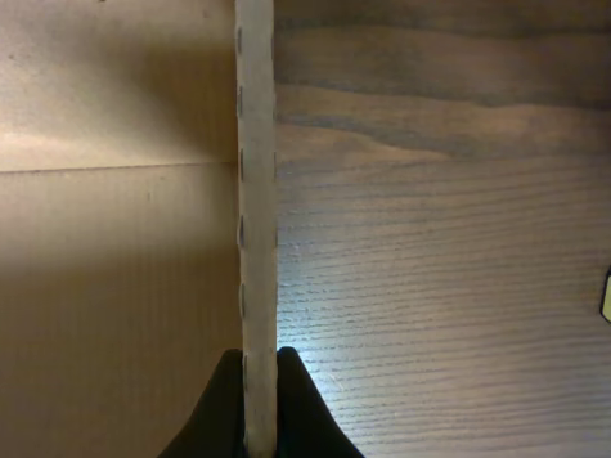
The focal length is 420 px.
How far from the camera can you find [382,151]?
17.2cm

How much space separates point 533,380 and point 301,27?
19.4cm

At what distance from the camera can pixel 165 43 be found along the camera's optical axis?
144 millimetres

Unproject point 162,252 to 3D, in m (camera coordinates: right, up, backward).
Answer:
(-0.056, -0.009, -0.160)

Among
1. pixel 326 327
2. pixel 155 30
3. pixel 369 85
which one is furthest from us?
pixel 326 327

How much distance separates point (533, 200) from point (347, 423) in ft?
0.430

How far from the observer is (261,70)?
6.5 cm

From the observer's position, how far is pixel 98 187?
0.153 metres

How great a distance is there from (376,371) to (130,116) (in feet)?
0.498

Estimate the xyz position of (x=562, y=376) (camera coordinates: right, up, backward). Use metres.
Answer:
(0.125, -0.072, -0.214)

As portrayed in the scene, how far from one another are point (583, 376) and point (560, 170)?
105mm

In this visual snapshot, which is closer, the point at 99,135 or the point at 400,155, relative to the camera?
the point at 99,135

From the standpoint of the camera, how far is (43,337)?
0.156 meters

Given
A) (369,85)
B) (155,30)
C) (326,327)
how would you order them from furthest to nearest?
(326,327) > (369,85) > (155,30)

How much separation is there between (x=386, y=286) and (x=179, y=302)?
89mm

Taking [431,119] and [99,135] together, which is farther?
[431,119]

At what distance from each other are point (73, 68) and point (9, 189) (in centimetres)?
5.3

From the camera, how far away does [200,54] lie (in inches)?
5.76

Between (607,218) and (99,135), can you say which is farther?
(607,218)

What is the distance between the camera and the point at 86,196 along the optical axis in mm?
153

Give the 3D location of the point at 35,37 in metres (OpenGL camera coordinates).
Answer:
(-0.094, 0.067, -0.136)

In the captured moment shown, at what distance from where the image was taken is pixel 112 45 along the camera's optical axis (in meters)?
0.141

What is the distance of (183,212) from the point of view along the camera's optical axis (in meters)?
0.159
